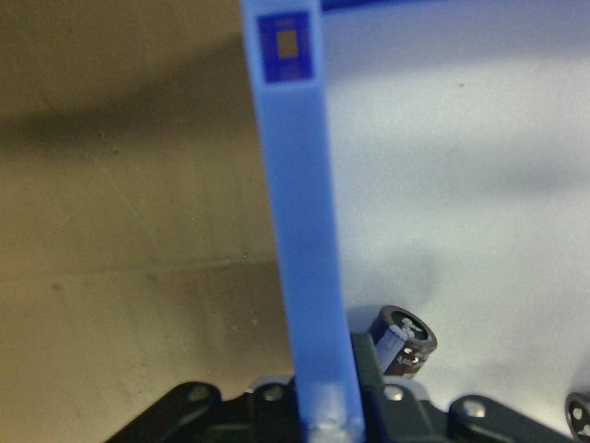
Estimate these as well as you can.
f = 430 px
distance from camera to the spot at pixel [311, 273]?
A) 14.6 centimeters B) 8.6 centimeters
B) 8.6 centimeters
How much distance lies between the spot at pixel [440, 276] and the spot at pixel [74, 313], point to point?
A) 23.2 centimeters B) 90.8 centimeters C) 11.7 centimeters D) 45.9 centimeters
A) 23.2 centimeters
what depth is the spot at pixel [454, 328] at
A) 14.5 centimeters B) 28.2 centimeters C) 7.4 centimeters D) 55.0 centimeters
B) 28.2 centimeters
